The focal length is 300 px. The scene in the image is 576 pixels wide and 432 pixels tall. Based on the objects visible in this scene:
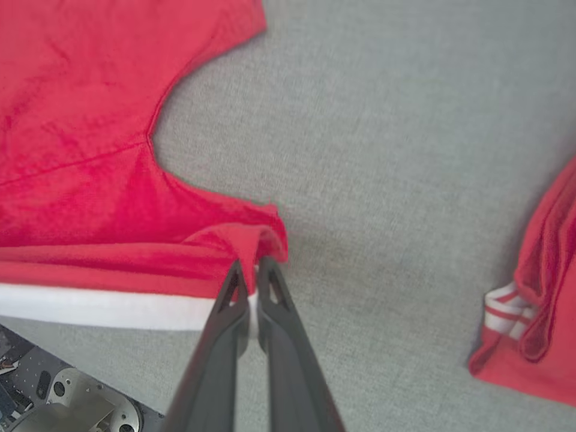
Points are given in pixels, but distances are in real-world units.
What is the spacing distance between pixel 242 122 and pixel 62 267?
0.462 feet

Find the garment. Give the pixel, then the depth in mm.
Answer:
[34,150], 180 mm

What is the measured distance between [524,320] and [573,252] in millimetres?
40

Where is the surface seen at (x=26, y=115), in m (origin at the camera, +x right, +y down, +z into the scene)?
(-0.177, -0.069, 0.181)

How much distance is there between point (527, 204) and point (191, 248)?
181mm

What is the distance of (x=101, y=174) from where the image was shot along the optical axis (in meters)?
0.179

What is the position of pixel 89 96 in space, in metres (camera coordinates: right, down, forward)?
(-0.128, -0.078, 0.181)

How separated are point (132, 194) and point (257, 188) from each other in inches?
3.12

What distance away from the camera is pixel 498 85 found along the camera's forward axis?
0.176 metres

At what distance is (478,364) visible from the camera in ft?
0.550

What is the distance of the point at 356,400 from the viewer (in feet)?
0.586

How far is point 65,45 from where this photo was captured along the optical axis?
18.2cm

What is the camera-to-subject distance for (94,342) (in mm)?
187

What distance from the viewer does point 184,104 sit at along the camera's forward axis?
190 millimetres

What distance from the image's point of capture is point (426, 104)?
0.581ft
